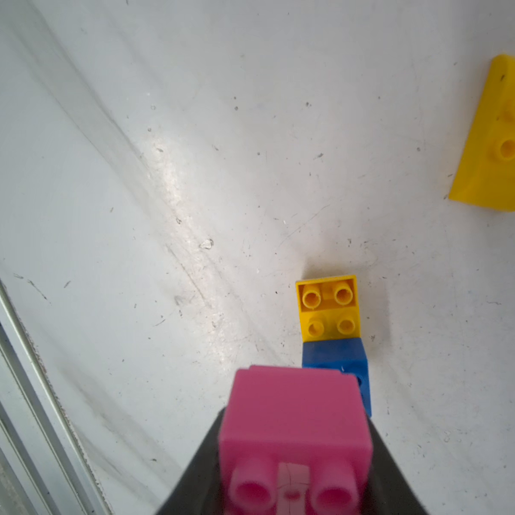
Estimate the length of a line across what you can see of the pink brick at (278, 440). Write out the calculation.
Physical span ≈ 3.4 cm
Endpoints: (219, 440), (371, 440)
Span in the image = 371 − 219 = 152 px
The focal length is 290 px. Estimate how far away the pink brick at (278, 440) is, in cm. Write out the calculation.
Depth = focal length × physical span ÷ span in the image = 290 × 3.4 ÷ 152 = 6.5 cm
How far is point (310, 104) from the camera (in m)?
0.147
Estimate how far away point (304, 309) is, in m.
0.154
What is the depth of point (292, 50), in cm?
14.2
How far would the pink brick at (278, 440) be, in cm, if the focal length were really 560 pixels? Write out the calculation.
Depth = focal length × physical span ÷ span in the image = 560 × 3.4 ÷ 152 = 12.5 cm
